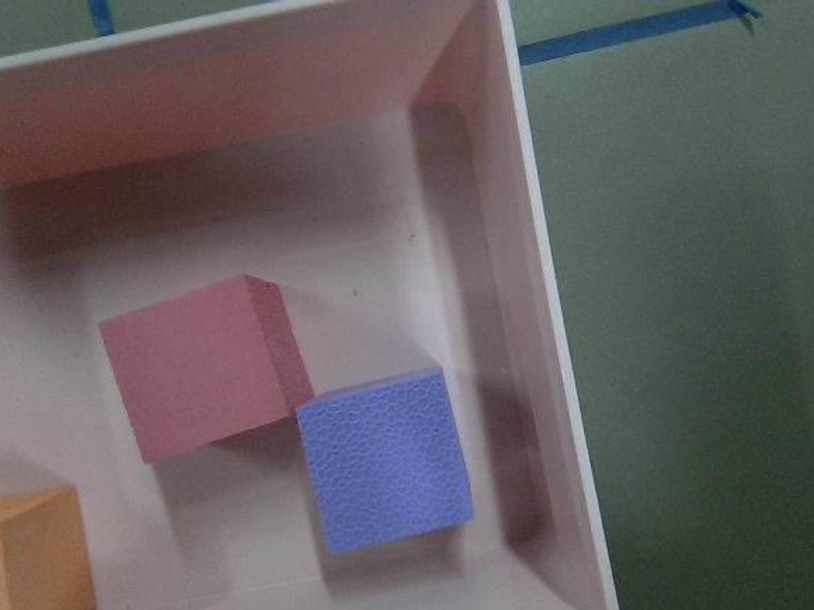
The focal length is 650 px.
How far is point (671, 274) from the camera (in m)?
0.322
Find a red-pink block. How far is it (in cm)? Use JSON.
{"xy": [208, 363], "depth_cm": 26.2}
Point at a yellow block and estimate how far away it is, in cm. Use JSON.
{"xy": [35, 568], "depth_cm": 28.9}
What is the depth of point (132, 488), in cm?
32.6
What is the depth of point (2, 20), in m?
0.325
